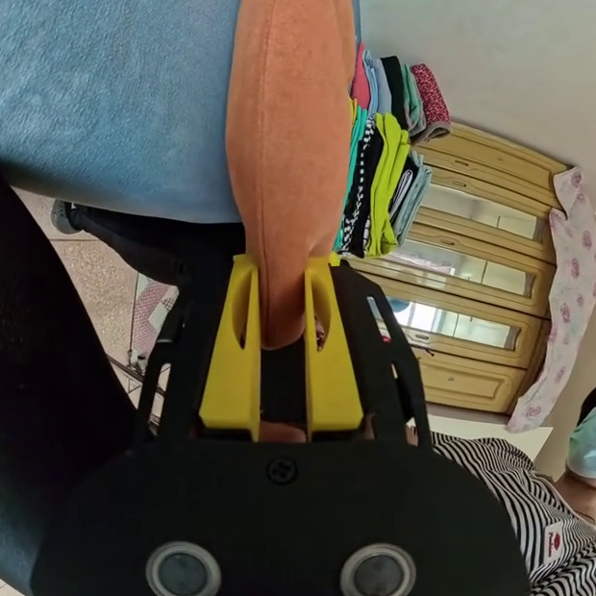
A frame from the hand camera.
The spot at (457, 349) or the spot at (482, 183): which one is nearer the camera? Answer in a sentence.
In this photo, of the spot at (457, 349) and the spot at (482, 183), the one closer to the camera is the spot at (482, 183).
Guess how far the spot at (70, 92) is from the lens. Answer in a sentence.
In this image, the depth of the spot at (70, 92) is roughly 0.3 feet.
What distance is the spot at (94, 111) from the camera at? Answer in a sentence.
The spot at (94, 111) sits 0.3 feet from the camera.
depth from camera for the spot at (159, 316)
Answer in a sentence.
From the lens, the spot at (159, 316) is about 4.1 feet away.
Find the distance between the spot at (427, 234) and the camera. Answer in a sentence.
The spot at (427, 234) has a depth from the camera of 6.1 feet.
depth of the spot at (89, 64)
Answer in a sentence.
The camera is separated from the spot at (89, 64) by 0.3 feet.
